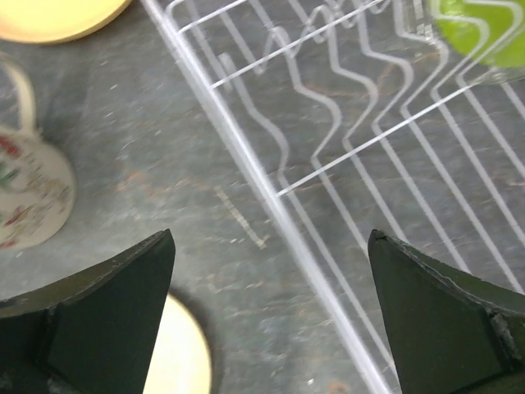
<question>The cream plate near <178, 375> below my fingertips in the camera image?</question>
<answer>Yes.</answer>
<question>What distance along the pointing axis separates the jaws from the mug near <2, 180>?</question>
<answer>0.075 m along the approach axis.</answer>
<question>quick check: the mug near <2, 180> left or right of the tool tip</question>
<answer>Left.</answer>
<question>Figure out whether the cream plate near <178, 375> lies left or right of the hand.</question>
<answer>Easy: left.</answer>
